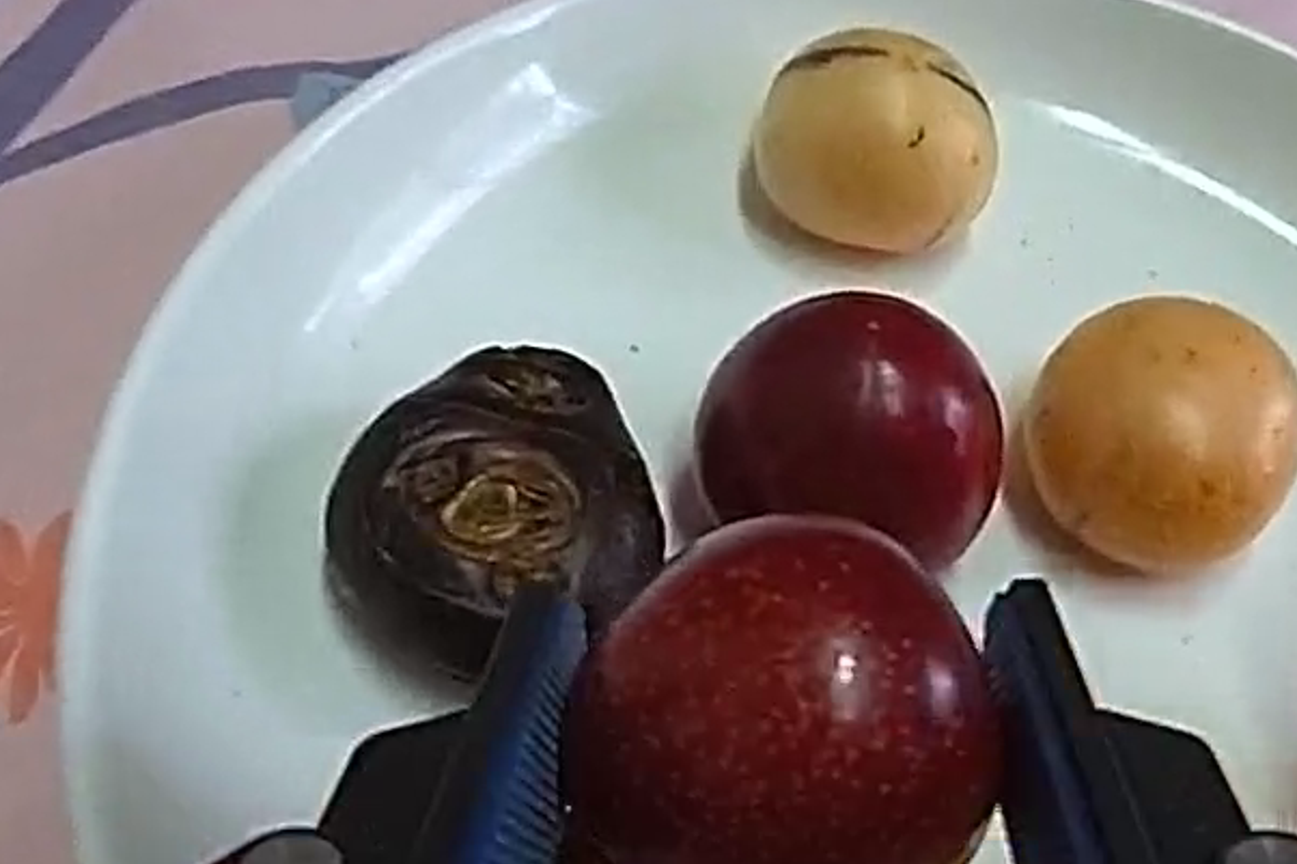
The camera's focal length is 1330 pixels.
Want the tan fruit @ <875, 138> farther from the image centre? Push it from which side, left or right?
left

Of the red plum @ <789, 735> and the tan fruit @ <875, 138>, is the red plum @ <789, 735> the one that isn't nearer the camera?
no

From the camera's view, would pushing the yellow-orange fruit @ <1166, 434> on its left side make it slide toward the tan fruit @ <875, 138>?
no

For an arm entering from the left edge of the camera's view, which of the red plum @ <789, 735> or the yellow-orange fruit @ <1166, 434> is first in line?
the red plum

